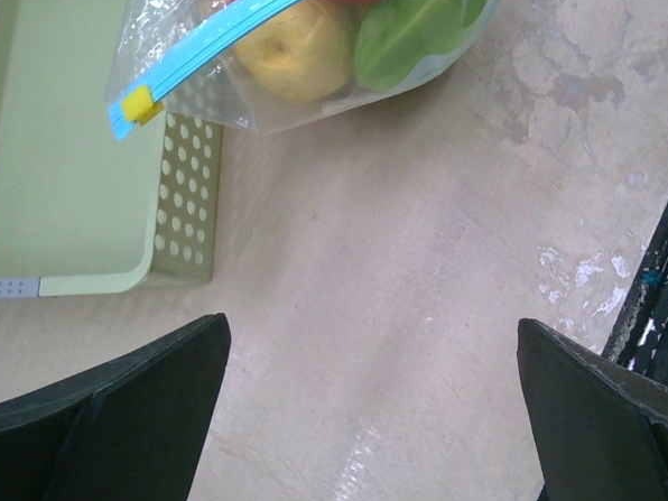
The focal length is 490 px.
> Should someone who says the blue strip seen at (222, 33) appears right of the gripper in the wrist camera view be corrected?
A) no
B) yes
B) yes
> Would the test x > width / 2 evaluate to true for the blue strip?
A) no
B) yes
A) no
